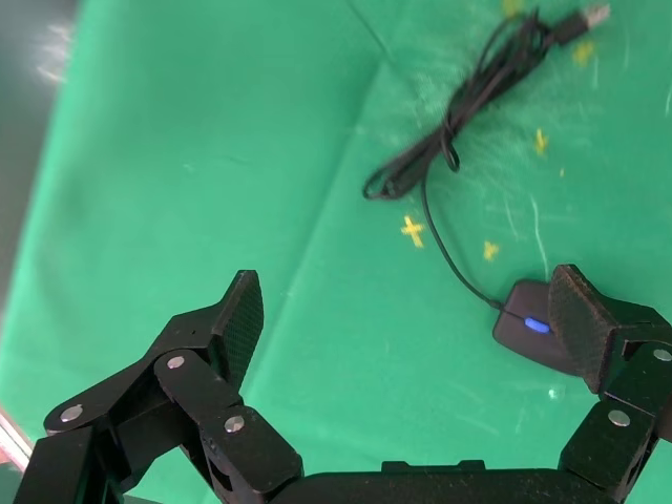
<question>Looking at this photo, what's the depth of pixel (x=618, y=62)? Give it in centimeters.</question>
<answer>27.0</answer>
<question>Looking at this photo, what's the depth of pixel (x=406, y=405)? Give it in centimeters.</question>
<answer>34.0</answer>
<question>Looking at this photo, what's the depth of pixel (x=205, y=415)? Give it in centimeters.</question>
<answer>8.6</answer>
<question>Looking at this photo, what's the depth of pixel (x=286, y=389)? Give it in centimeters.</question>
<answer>32.8</answer>
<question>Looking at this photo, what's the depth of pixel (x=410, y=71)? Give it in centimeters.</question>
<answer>26.4</answer>
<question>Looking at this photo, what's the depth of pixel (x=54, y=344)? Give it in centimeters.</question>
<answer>30.5</answer>
